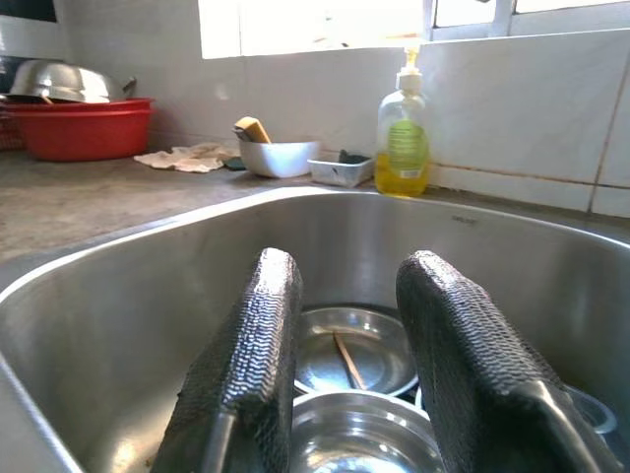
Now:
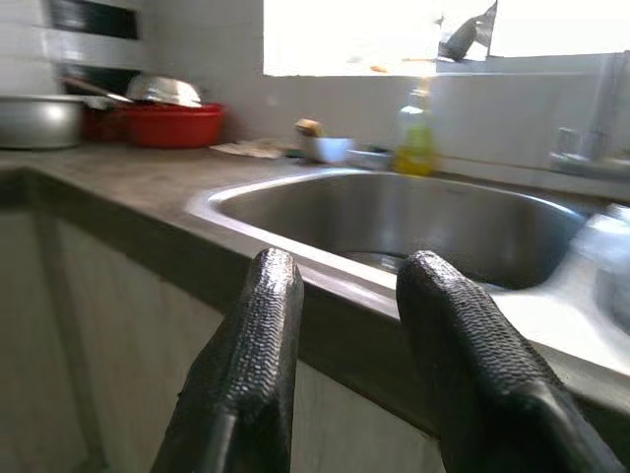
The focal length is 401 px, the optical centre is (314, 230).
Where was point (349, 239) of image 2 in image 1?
[312, 289]
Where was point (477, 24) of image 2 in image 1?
out of view
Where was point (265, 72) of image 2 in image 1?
[203, 54]
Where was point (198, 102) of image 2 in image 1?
[108, 97]
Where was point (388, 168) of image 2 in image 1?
[364, 184]
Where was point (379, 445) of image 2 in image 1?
out of view
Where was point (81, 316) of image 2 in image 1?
out of view
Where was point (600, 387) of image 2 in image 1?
out of view
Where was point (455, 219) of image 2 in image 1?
[465, 260]
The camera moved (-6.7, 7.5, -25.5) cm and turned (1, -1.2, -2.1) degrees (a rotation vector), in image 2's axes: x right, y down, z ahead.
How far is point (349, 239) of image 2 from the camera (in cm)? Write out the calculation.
Same point in image 1: (312, 289)
Lens distortion: small
With the camera's turn undone = (312, 289) rotated by (-1, 1.2, 2.1) degrees = (318, 296)
Disparity in y = 296 - 239 = 57 px
Pixels from centre = 296 - 230 = 66 px
Depth = (focal length × move down - pixels from centre × move ahead) / disparity = (401 × 7.5 - 66 × (-25.5)) / 57 = (3007.5 - (-1683)) / 57 = 4690.5 / 57 = 82.3 cm
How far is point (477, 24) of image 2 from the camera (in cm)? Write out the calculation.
Same point in image 1: out of view, so can't triangulate
Depth by eye ≈ 54.5 cm
